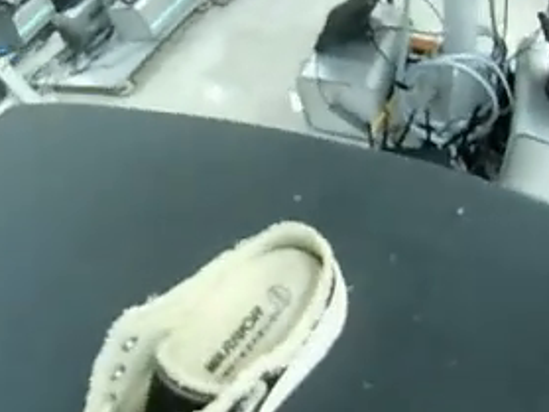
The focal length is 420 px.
Query: Say how far the shoe near (223, 349) is from point (227, 125). (in millimetres)
Result: 222
Query: What's the camera depth reading for the shoe near (223, 349)? (in millimetres)
Result: 242
Query: Give the depth of point (512, 363) relative to the camera. (in millimetres)
Result: 218
Query: What's the length of the vector from point (69, 12) to point (512, 363)? (in millimetres)
Result: 2436
Query: Looking at this photo, what's the depth of point (73, 75)? (in millimetres)
Result: 1941
Query: hey which is further back, point (40, 26) or point (10, 379)
Result: point (40, 26)
Query: 4000mm — is point (69, 12) closer than that to the camera? True or false?
Result: True
